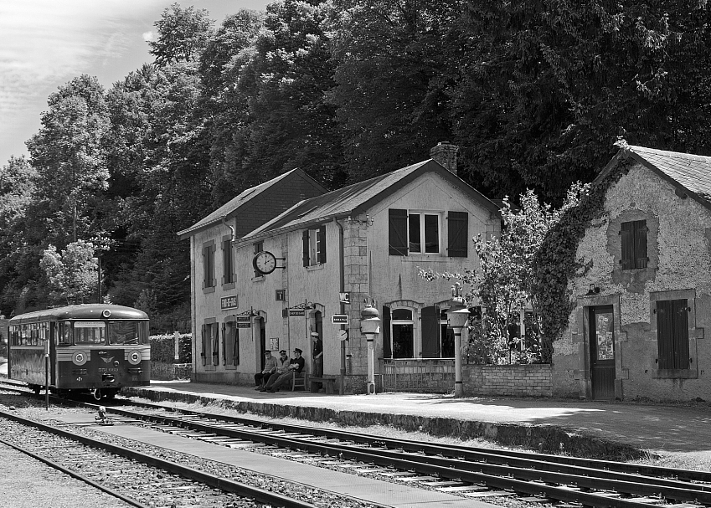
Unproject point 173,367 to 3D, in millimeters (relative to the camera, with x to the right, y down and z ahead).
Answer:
(-7988, 5006, 44664)

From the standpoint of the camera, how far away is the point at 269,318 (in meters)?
35.6

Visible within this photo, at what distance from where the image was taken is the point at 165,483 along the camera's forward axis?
13.1 m

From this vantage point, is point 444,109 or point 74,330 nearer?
point 74,330

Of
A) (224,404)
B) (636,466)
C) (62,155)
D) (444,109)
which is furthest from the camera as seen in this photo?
(62,155)

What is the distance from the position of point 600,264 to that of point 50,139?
6055 cm

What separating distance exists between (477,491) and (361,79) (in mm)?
33518

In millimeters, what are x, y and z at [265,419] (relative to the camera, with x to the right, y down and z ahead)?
(-2149, 3939, 24177)

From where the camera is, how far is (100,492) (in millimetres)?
12292

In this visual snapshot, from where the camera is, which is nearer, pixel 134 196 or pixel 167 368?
pixel 167 368

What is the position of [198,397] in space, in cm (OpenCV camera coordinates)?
(-468, 428, 3020)

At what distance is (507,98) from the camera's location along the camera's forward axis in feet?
122

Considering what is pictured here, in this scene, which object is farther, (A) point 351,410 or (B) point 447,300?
(B) point 447,300

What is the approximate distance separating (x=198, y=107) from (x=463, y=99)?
108 feet

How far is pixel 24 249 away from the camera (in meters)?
77.0

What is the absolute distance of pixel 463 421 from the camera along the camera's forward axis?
19.0 m

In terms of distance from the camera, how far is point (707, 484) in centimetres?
1245

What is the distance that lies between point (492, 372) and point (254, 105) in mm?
31665

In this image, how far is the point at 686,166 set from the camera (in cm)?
2339

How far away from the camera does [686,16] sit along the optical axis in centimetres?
3572

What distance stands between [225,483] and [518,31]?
27.1 m

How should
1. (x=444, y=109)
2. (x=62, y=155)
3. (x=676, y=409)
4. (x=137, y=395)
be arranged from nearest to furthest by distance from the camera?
(x=676, y=409) → (x=137, y=395) → (x=444, y=109) → (x=62, y=155)

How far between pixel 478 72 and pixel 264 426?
64.5 ft
